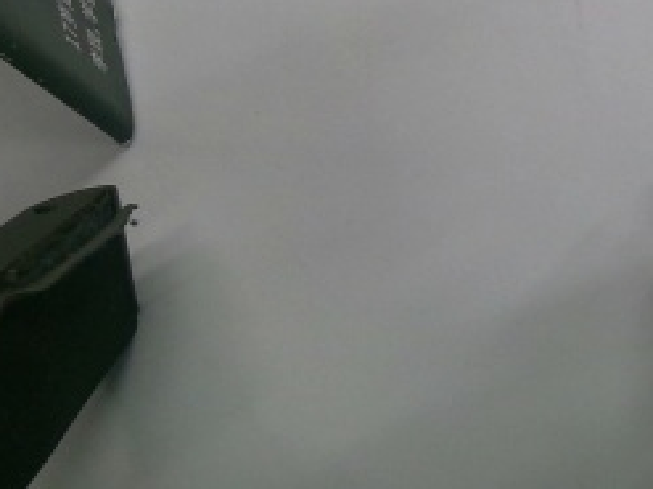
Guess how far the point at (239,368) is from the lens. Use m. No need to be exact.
0.10 m.
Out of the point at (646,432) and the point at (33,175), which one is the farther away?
It would be the point at (33,175).
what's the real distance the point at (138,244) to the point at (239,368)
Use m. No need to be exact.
Looks like 0.03 m.
